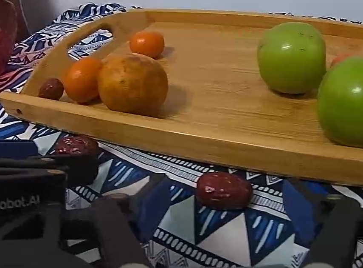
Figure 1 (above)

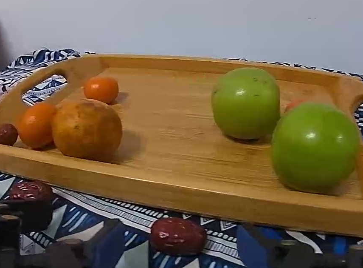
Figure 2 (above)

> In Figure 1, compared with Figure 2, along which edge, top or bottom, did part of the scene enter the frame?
bottom
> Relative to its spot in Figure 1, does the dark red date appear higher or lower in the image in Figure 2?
lower
